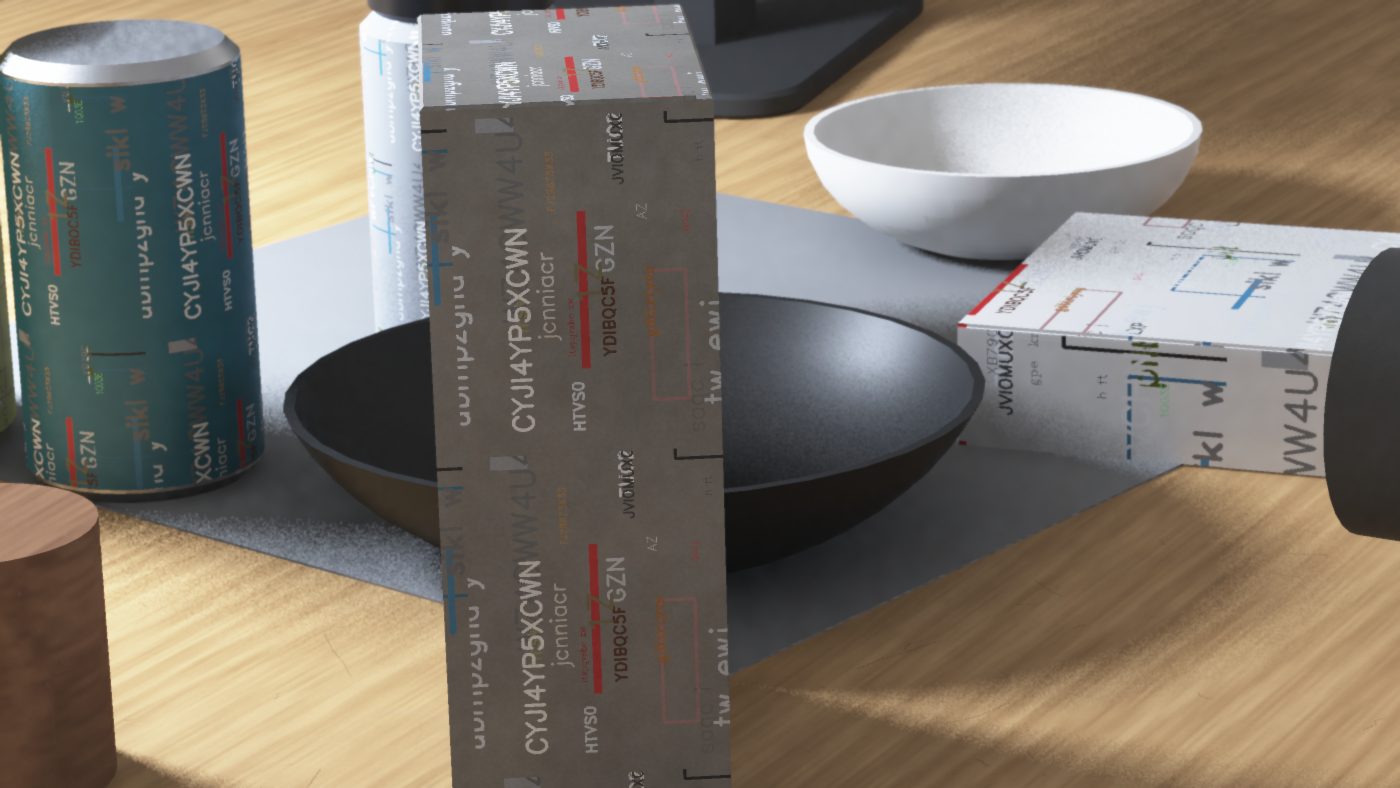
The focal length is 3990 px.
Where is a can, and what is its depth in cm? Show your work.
Position in the image: (132, 258)
Edge pixels: (116, 20), (145, 501)
Apparent size = √((145 − 116)² + (501 − 20)²) = 482 px
Real size ≈ 13.3 cm
Distance = focal length × real size / apparent size = 3990 × 13.3 / 482 = 110.1 cm
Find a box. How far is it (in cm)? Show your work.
Position in the image: (576, 397)
Edge pixels: (434, 404), (720, 395)
Apparent size = √((720 − 434)² + (404 − 395)²) = 286 px
Real size ≈ 6.0 cm
Distance = focal length × real size / apparent size = 3990 × 6.0 / 286 = 83.7 cm
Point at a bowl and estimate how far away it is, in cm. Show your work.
Position in the image: (999, 145)
Edge pixels: (816, 171), (1188, 171)
Apparent size = 1188 − 816 = 372 px
Real size ≈ 12.0 cm
Distance = focal length × real size / apparent size = 3990 × 12.0 / 372 = 128.7 cm
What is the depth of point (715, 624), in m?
0.851
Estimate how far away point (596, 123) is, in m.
0.817
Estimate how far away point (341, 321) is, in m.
1.255
